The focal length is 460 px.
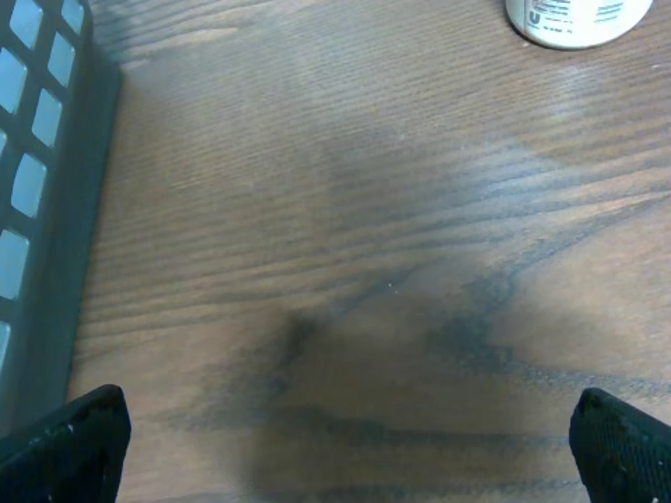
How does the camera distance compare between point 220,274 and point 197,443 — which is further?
point 220,274

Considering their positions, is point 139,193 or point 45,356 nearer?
point 45,356

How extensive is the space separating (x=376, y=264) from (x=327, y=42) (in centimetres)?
13.7

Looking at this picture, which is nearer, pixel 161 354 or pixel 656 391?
pixel 656 391

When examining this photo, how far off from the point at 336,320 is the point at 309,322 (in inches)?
0.46

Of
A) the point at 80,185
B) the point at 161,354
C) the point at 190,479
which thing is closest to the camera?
the point at 190,479

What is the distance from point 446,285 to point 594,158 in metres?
0.08

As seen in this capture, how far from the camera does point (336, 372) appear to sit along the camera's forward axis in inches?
7.23

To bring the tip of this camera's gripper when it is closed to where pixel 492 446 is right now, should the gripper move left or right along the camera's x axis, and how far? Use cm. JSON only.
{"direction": "right", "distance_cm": 5.4}

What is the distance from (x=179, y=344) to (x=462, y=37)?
0.20 metres

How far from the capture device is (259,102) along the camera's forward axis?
0.25 metres

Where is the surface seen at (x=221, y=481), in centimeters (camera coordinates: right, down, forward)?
(-4.5, 9.1, 17.9)

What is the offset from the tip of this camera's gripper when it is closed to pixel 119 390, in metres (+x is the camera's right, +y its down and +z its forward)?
(-0.047, -0.005, 0.001)

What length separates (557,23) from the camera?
20.2 centimetres

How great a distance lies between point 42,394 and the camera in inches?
7.69

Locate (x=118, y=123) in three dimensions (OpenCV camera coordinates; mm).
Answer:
(-129, -76, 272)

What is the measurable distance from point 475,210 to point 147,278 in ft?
0.52

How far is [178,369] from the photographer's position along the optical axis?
7.95 inches

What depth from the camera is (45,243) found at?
7.92 inches

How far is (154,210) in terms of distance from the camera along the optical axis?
240mm

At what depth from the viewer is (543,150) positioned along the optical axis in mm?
196

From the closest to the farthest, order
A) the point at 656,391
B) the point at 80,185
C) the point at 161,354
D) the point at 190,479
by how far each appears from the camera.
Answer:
the point at 656,391, the point at 190,479, the point at 161,354, the point at 80,185

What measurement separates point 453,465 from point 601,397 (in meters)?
0.09

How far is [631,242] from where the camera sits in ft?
0.57

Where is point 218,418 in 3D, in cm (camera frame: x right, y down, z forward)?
(-4.8, 6.9, 18.9)

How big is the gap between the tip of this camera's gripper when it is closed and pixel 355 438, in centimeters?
8.6

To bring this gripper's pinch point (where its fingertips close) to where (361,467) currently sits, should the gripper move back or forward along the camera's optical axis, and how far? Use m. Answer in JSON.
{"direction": "forward", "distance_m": 0.073}
